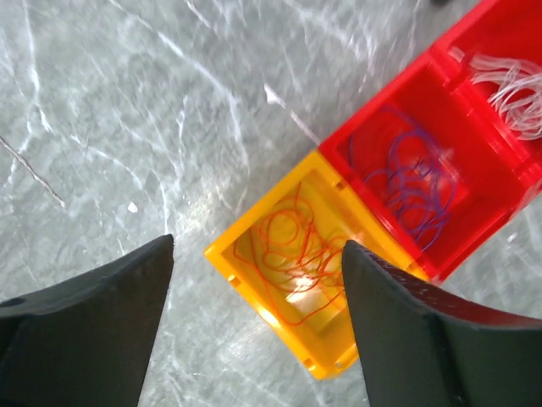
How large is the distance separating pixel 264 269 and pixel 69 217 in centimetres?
20.1

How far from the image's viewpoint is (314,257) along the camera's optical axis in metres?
0.339

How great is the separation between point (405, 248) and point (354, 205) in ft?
0.179

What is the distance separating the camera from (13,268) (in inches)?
12.78

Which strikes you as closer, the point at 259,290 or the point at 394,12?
the point at 259,290

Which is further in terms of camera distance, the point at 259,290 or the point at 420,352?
the point at 259,290

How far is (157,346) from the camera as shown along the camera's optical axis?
1.105 feet

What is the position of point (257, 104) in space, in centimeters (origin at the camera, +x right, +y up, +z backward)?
(-1.3, 10.1, -33.0)

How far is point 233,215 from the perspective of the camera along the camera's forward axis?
1.098ft

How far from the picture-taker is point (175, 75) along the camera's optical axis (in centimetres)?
32.4

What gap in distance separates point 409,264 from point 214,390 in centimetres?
23.6

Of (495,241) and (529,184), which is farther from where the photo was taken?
(495,241)

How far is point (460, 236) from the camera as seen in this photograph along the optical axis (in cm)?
32.7

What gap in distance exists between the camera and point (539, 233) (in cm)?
35.5

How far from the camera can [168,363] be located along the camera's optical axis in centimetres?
33.8

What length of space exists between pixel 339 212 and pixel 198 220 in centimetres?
14.2

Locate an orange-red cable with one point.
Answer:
(292, 249)

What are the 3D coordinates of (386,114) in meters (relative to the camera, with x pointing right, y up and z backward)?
(0.118, 0.092, -0.334)
